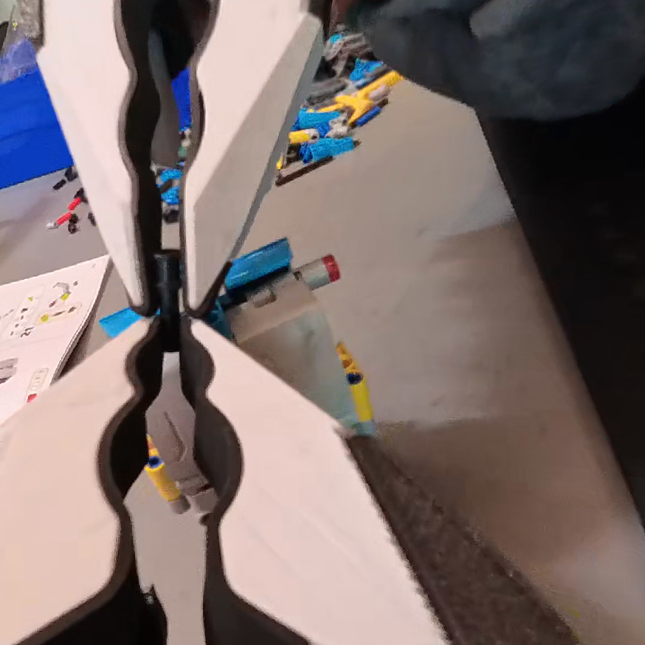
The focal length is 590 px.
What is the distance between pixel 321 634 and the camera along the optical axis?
0.065 meters

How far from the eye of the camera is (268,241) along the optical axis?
409mm

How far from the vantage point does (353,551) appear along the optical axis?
7.7cm

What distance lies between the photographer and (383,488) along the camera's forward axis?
88mm

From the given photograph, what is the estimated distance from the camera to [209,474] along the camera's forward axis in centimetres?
10.4

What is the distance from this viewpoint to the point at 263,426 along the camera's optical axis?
0.317ft

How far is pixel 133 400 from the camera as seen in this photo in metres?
0.098

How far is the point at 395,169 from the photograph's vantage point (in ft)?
1.466

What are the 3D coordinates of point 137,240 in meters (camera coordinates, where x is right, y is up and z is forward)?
(-0.042, 0.018, 0.129)

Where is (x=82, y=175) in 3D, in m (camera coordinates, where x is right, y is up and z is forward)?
(-0.056, 0.034, 0.132)

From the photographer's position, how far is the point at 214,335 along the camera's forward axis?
0.121m
